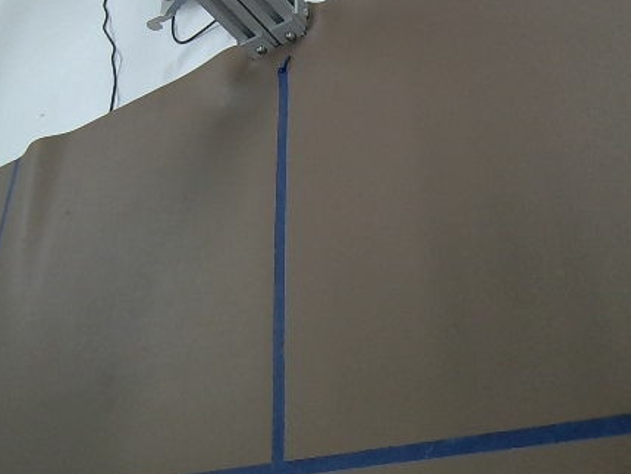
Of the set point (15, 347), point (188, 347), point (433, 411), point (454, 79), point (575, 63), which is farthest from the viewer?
point (15, 347)

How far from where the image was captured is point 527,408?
1.226 ft

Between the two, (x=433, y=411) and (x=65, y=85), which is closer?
(x=433, y=411)

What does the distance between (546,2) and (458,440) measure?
0.309 m

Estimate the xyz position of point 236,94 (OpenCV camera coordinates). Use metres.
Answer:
(-0.073, -0.134, 0.633)

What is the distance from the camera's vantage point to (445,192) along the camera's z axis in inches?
18.11

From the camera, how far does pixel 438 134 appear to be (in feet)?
1.587

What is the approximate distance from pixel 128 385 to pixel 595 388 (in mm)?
365

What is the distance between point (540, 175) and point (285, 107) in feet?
0.807

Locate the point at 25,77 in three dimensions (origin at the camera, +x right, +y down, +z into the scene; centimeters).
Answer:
(-49.8, -27.5, 116.8)

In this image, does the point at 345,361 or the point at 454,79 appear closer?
the point at 345,361

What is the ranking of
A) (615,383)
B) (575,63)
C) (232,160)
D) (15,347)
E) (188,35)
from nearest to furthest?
(615,383)
(575,63)
(232,160)
(15,347)
(188,35)

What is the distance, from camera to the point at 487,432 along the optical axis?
0.381m

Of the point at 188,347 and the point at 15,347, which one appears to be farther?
the point at 15,347

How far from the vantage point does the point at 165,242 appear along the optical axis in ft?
1.988

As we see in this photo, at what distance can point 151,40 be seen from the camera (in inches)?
38.76

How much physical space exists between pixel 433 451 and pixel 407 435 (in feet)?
0.065

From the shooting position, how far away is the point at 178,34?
3.111 feet

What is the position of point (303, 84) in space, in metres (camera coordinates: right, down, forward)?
(-0.011, -0.133, 0.587)

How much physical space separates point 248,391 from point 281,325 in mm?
52

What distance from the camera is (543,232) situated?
40.9 cm

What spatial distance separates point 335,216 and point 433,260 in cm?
9.4

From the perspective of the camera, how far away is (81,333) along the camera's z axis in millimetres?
622
